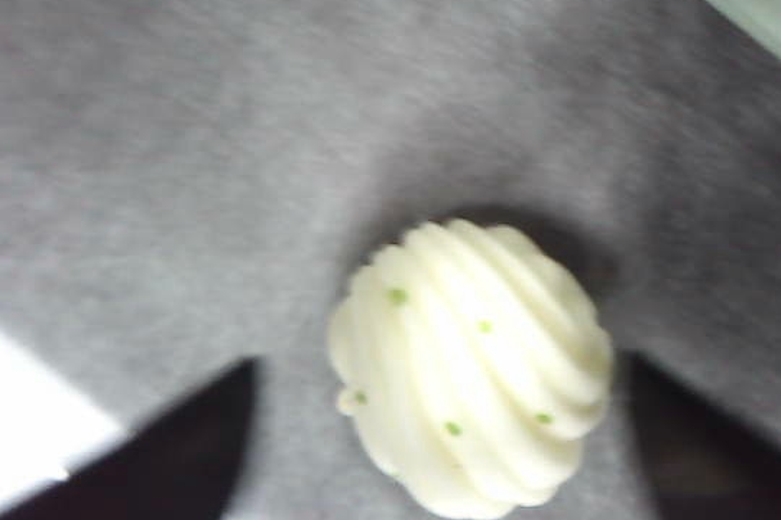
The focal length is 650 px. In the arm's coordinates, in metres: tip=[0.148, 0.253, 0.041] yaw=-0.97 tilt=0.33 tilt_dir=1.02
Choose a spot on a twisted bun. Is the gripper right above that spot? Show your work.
Twisted bun: pixel (469, 366)
Going straight down, the gripper lands at: (444, 375)
Offset right in the image ≈ 0.004 m
Offset up in the image ≈ 0.004 m
Image right, in the arm's axes = (cos(yaw), sin(yaw)) = (cos(-0.97), sin(-0.97)) = (0.565, -0.825)
Image up, in the arm's axes = (-sin(yaw), cos(yaw)) = (0.825, 0.565)
Move = offset right × image right + offset up × image up = 0.004 × (0.565, -0.825) + 0.004 × (0.825, 0.565) = (0.006, -0.001) m
Target = tip + move = (0.148, 0.253) + (0.006, -0.001) = (0.154, 0.252) m
Distance to move = √(0.006² + (-0.001)²) = 0.006 m
Lined up (within 0.02 m)? 0.006 < 0.02, so yes
